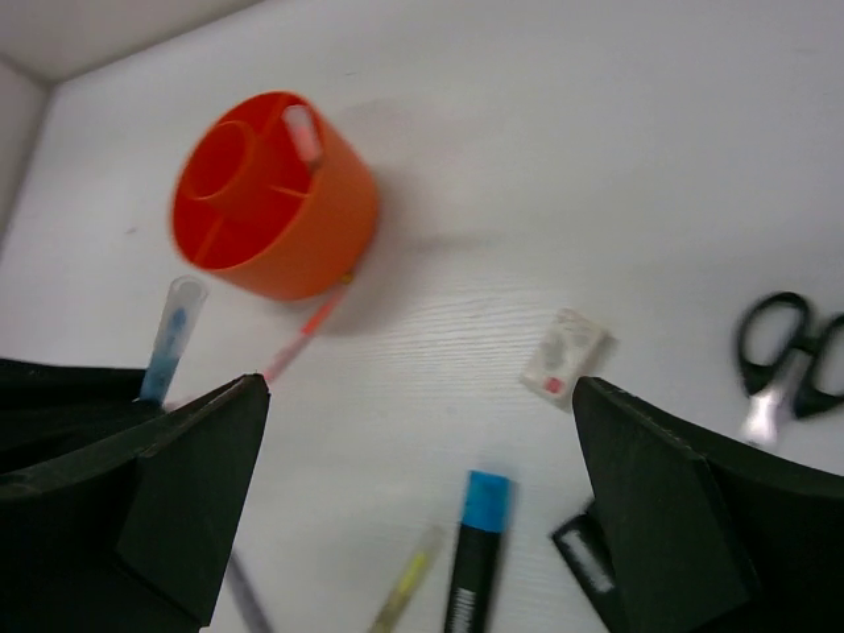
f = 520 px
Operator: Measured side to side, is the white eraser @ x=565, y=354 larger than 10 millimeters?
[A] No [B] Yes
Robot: B
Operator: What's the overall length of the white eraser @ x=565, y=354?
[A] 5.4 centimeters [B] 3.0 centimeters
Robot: A
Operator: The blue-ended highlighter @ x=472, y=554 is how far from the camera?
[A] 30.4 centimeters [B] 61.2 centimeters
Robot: A
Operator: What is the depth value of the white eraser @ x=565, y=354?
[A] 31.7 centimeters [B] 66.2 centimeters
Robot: A
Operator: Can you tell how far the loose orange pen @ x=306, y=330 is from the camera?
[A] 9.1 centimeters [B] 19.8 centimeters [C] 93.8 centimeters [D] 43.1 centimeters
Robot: D
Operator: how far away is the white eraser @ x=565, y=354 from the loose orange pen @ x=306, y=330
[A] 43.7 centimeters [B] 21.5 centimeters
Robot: B
